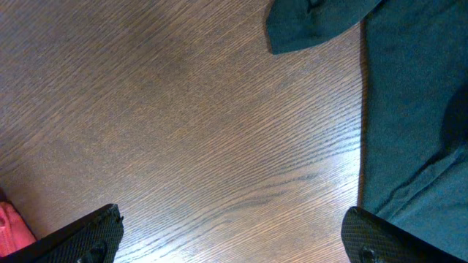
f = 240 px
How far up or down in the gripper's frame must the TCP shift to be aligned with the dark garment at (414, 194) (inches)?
3 down
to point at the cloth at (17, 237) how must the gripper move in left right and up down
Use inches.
9 to the left; 6 down
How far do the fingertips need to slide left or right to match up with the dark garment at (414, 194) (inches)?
7 to the right
